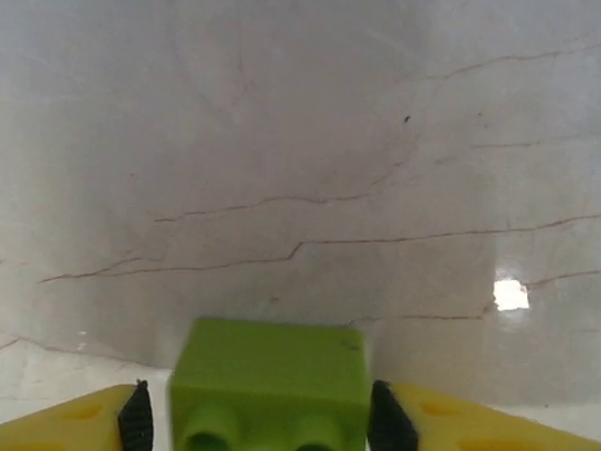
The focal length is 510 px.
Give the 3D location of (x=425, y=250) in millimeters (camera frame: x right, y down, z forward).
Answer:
(21, 4, 88)

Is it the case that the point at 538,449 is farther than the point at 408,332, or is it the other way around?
the point at 408,332

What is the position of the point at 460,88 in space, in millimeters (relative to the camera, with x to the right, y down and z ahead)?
(24, -20, 78)

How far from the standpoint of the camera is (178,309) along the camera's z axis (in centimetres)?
9.5

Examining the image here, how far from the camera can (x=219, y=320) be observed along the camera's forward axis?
0.094 meters

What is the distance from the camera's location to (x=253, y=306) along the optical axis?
0.094 meters

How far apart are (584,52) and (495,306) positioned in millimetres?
42

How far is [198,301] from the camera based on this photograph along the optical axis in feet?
0.308

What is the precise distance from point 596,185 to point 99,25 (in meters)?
0.081

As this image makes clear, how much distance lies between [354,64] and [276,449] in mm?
61

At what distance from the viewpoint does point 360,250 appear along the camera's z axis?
0.088m

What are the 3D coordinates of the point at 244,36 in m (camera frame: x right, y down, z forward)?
(-0.009, -0.028, 0.076)

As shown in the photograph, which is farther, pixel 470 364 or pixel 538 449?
pixel 470 364

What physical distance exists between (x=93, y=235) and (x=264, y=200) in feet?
0.106

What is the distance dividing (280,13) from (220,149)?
23 millimetres

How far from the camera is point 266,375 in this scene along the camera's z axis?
0.082 meters

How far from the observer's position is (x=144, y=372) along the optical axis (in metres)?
0.101

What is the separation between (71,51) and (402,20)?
5.1cm

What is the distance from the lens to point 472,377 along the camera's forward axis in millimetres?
97

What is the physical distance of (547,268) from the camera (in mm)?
88
